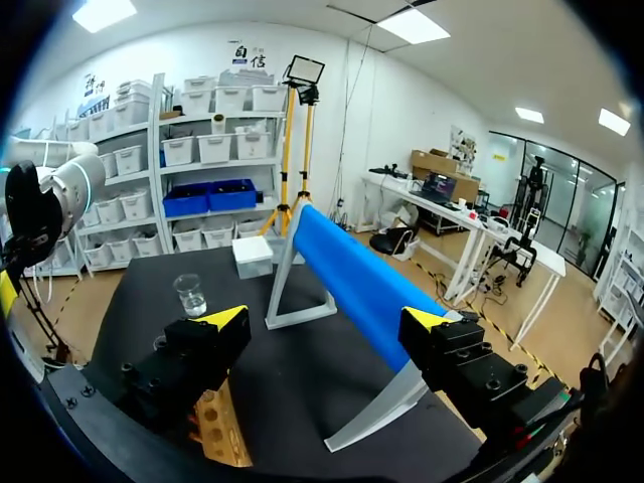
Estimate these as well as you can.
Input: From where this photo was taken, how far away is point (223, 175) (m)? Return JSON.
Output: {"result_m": 2.062}
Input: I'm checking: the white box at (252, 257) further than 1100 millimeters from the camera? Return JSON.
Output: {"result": false}
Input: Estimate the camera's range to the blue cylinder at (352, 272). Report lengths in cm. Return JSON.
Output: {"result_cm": 21.1}
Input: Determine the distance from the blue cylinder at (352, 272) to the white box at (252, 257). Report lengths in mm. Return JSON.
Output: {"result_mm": 412}
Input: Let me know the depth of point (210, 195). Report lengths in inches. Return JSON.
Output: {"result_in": 60.5}
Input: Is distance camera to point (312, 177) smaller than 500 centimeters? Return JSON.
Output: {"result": true}
